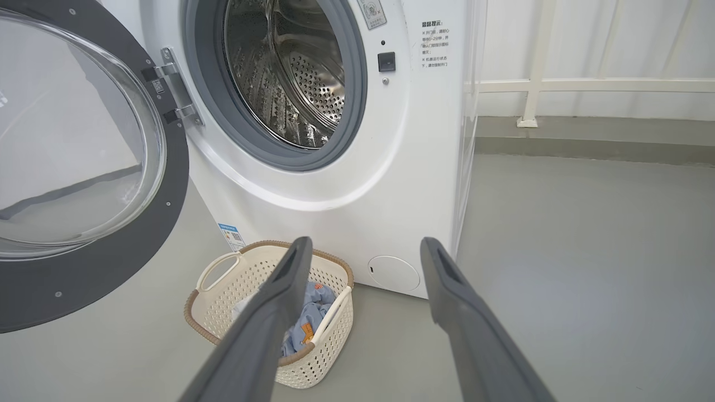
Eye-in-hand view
depth from camera for the point at column 116, row 354
Answer in centimeters. Leave out the unit. Answer: 56.3
depth from camera for the point at column 601, row 30
Answer in centimeters. Leave out the unit. Answer: 81.7
depth from camera for the point at column 100, row 56
Answer in centimeters. Leave out the unit. Answer: 38.5
